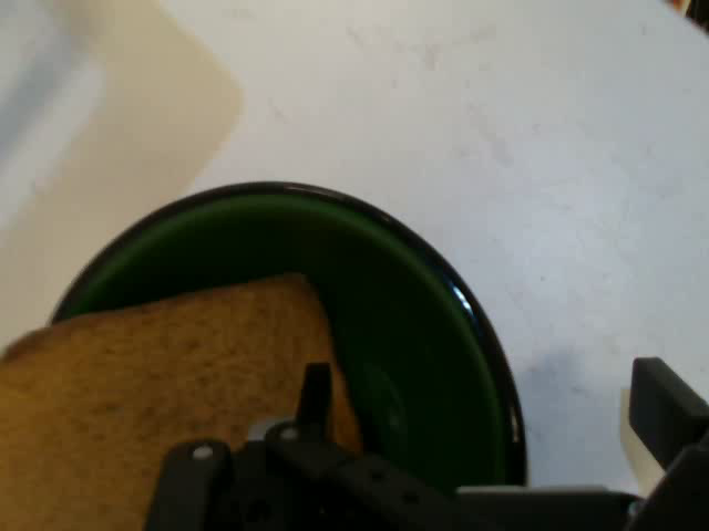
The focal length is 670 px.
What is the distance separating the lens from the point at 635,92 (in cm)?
22.6

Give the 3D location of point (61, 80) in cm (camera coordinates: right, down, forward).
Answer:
(-12.8, -8.0, 29.4)

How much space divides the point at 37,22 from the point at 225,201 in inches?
6.39

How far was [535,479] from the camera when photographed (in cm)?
21.6

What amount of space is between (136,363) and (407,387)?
8.8cm

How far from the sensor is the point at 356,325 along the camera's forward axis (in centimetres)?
23.3

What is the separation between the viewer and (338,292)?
229 mm

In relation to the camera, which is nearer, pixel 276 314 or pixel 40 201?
pixel 276 314

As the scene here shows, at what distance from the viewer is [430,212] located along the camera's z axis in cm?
23.9

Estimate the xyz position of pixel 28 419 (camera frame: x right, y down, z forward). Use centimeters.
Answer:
(-8.9, 4.2, 18.4)

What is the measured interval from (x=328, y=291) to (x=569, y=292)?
0.080 m

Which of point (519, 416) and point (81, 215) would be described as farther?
point (81, 215)

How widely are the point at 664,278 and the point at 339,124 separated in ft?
0.411

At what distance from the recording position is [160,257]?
8.45 inches

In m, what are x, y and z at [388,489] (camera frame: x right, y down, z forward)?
(0.005, 0.035, 0.106)

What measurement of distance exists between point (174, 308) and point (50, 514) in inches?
2.54

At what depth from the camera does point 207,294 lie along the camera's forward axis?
0.210m

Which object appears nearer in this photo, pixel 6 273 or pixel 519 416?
pixel 519 416

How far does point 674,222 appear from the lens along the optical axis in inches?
8.51

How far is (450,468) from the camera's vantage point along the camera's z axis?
21.3cm

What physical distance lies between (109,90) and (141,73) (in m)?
0.016
